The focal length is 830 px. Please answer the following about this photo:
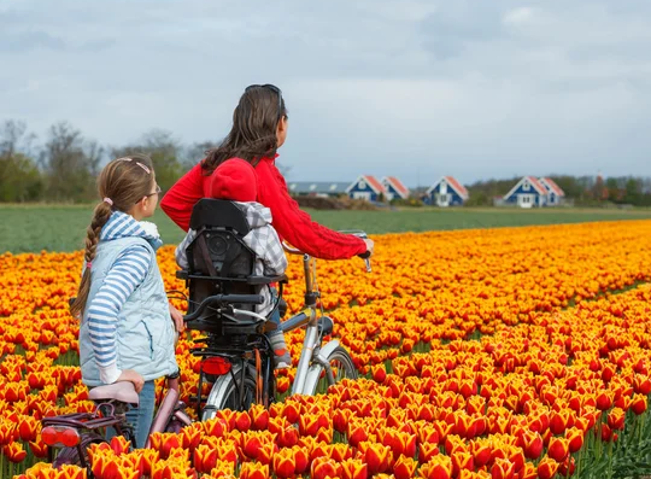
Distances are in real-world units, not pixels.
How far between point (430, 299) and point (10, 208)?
4658cm

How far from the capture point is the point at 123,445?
318 cm

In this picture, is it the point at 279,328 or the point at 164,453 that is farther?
the point at 279,328

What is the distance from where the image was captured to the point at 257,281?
161 inches

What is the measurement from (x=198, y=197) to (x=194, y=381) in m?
1.78

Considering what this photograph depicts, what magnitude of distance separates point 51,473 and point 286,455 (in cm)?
87

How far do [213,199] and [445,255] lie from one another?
14.2 metres

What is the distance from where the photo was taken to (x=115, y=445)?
10.4 ft

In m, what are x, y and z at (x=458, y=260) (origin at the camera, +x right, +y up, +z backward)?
(2.70, -0.42, -16.88)

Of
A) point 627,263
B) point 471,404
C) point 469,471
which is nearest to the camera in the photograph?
point 469,471

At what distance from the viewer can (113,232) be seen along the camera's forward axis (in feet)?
11.9

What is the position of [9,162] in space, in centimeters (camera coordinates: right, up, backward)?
(-2459, 600, -6435)

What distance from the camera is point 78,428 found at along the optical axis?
10.1 feet

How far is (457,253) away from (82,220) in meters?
25.1

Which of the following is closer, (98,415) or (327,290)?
(98,415)

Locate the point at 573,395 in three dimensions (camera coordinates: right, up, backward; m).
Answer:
(1.31, -0.82, -4.42)

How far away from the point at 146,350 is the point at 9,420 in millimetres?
933

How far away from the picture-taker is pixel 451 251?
62.9 feet

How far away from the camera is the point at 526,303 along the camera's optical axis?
32.7ft

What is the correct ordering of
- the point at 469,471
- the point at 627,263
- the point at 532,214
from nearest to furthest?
the point at 469,471 < the point at 627,263 < the point at 532,214

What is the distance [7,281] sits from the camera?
36.4 ft

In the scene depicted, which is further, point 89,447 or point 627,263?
point 627,263

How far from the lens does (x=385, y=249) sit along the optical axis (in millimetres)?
20725
